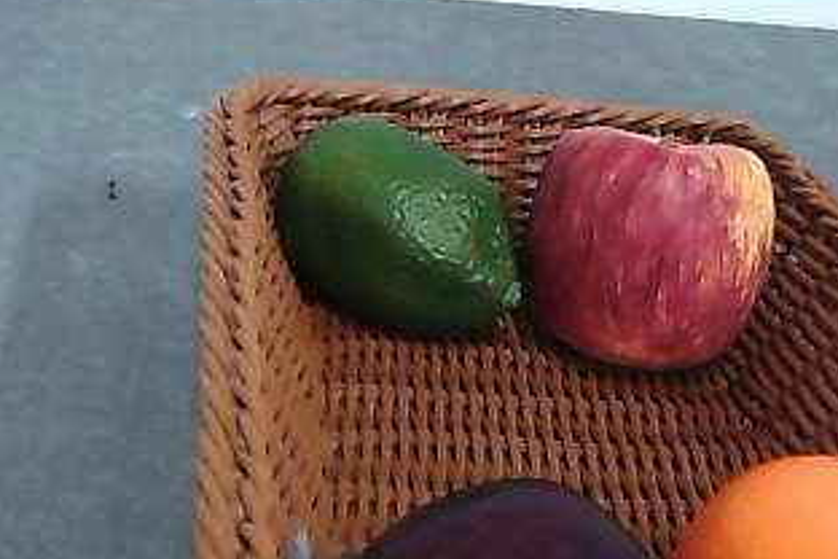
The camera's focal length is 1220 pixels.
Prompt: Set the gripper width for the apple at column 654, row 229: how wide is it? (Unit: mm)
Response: 67 millimeters or so.

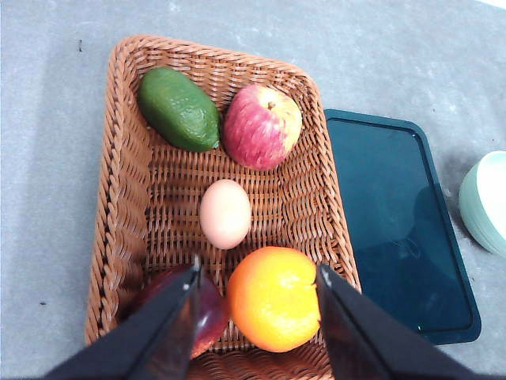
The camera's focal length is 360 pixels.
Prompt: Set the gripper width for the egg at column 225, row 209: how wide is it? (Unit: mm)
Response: 43 millimeters or so.

